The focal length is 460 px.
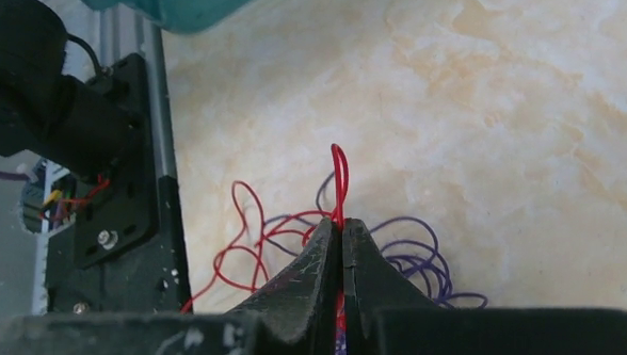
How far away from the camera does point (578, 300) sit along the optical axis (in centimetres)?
20.2

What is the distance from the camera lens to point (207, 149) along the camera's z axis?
359mm

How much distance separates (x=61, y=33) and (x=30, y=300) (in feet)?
0.663

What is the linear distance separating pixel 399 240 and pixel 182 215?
166 mm

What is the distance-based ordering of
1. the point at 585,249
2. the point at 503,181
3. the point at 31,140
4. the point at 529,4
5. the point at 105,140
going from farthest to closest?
the point at 105,140 > the point at 31,140 > the point at 529,4 > the point at 503,181 > the point at 585,249

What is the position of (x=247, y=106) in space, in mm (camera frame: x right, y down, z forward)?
(-49, -55, 359)

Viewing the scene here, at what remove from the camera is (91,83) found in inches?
17.72

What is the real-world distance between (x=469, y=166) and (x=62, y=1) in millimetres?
548

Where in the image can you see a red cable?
[338, 174]

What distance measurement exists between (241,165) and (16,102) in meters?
0.140

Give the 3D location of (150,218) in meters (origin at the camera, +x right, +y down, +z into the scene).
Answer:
(-0.115, 0.029, 0.342)

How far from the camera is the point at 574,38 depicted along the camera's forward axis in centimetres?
25.4

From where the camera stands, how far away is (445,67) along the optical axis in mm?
289

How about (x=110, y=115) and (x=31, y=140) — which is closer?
(x=31, y=140)

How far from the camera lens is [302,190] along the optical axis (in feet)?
0.991

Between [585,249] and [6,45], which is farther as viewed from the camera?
[6,45]

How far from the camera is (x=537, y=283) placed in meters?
0.213

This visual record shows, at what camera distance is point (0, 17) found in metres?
0.291
